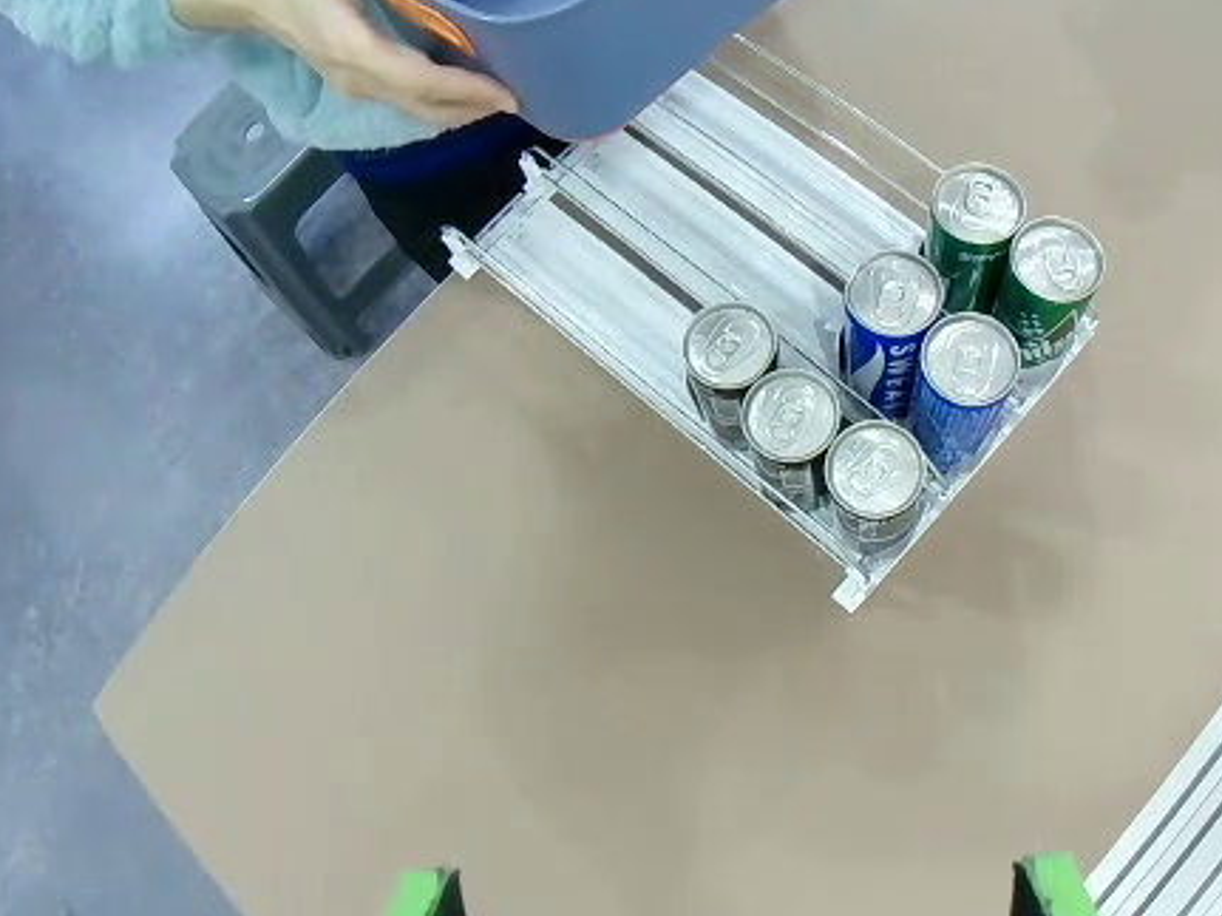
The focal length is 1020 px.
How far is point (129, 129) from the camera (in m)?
1.844
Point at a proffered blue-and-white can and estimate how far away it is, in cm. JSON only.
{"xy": [897, 287], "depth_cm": 51.7}
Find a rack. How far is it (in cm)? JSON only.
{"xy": [752, 188], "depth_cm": 68.5}
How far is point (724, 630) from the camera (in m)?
0.635
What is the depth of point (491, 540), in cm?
65.9
